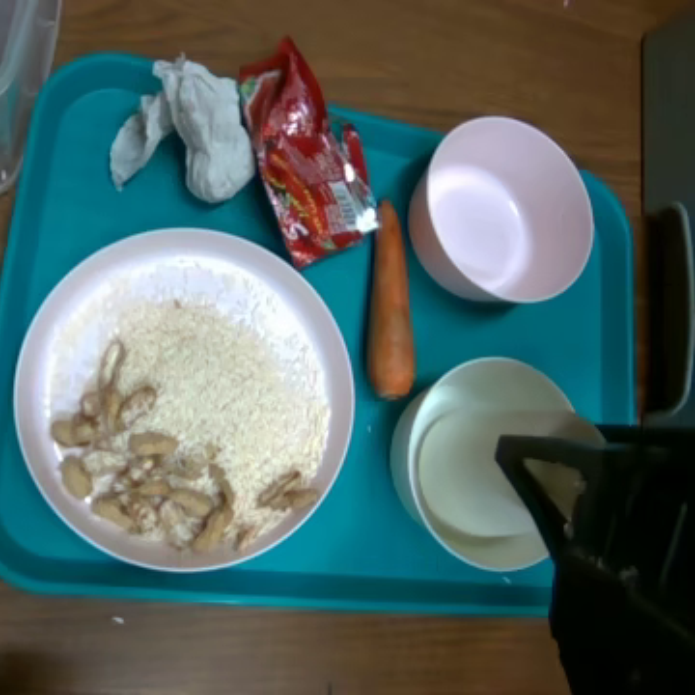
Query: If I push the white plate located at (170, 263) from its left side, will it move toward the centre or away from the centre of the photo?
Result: toward the centre
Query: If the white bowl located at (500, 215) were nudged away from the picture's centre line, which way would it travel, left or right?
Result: right
